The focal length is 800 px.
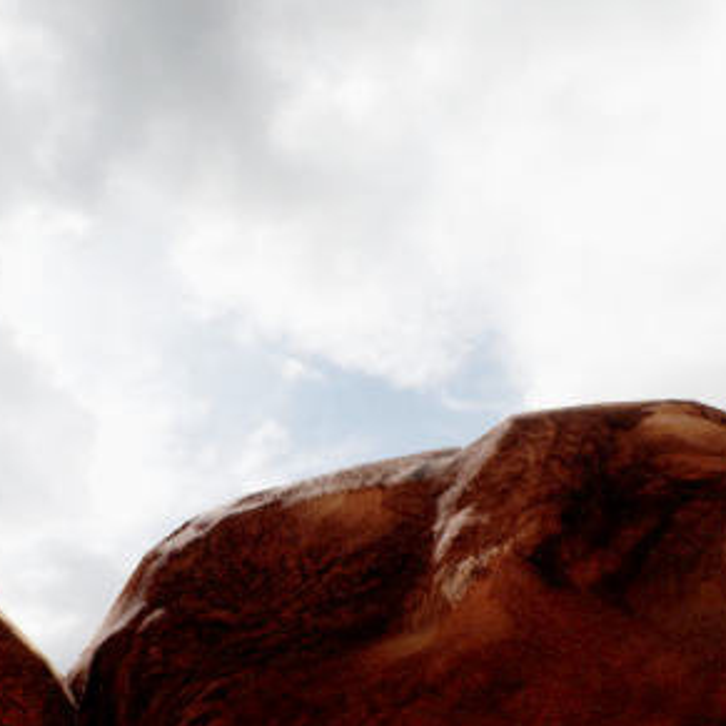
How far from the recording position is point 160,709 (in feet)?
33.6

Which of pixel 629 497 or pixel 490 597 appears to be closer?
pixel 490 597

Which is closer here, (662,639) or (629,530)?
(662,639)

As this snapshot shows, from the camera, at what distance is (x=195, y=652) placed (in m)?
10.9

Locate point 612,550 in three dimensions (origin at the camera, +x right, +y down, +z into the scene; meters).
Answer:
(2.58, 2.00, 8.21)

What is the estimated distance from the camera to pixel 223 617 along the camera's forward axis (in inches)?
450

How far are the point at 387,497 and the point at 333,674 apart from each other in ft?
10.3

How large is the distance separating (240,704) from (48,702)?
3.80 metres

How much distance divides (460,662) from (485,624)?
46 centimetres

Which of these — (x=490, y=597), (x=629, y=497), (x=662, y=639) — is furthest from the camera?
(x=629, y=497)

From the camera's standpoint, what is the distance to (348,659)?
908 centimetres

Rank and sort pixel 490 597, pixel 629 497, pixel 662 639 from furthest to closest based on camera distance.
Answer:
1. pixel 629 497
2. pixel 490 597
3. pixel 662 639

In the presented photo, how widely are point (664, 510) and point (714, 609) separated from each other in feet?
4.41

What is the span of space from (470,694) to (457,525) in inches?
98.3

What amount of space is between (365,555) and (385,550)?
1.32 ft

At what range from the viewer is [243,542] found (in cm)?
1251

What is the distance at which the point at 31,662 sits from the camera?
11.1 metres

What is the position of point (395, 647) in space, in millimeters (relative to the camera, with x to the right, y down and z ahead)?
(372, 3303, 8731)

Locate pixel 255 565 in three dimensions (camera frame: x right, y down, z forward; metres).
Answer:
(-1.69, 3.22, 12.04)

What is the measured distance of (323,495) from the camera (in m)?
12.3

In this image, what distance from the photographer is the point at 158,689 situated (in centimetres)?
1048

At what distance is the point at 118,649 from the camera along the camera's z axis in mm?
11468
